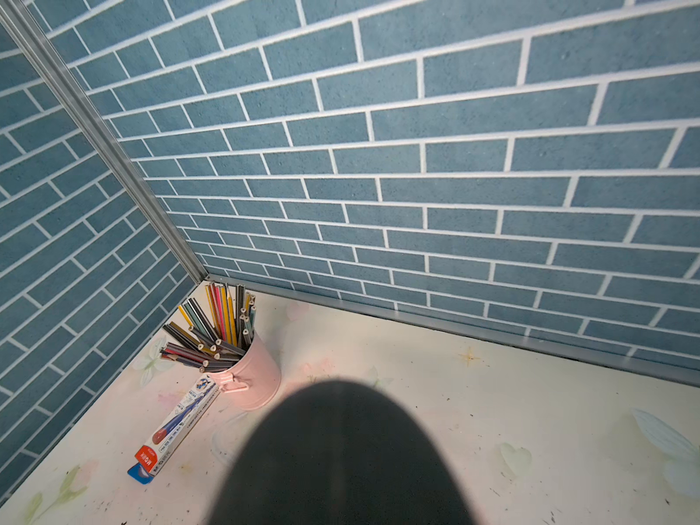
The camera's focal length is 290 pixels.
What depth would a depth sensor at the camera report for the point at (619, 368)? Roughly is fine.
Along the camera's viewing axis, the point at (619, 368) is 445 millimetres out.

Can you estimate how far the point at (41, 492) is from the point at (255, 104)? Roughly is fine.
The straight-line distance between the point at (255, 104) and the point at (41, 492) is 678 millimetres.

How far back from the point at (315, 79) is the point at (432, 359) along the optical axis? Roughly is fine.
The depth of the point at (432, 359) minus the depth of the point at (315, 79) comes out to 123 millimetres.

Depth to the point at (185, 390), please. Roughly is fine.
The point at (185, 390) sits 530 millimetres from the camera.

